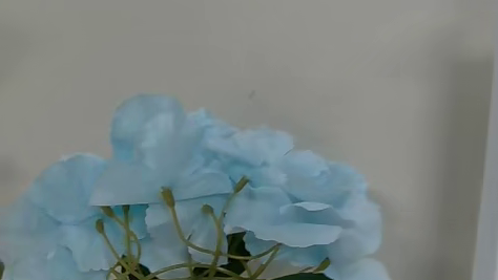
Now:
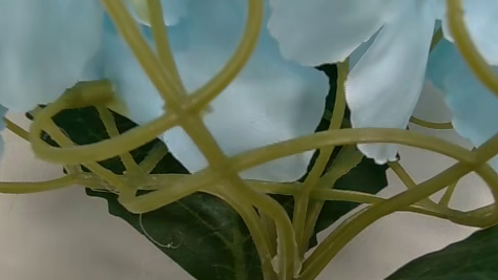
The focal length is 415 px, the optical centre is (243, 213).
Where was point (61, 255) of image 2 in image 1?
out of view
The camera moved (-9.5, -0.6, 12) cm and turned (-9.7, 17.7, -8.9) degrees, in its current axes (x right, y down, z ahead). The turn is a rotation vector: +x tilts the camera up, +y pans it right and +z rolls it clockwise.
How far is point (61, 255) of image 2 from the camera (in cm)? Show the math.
In image 1: out of view, so can't triangulate
Depth ≈ 12.2 cm
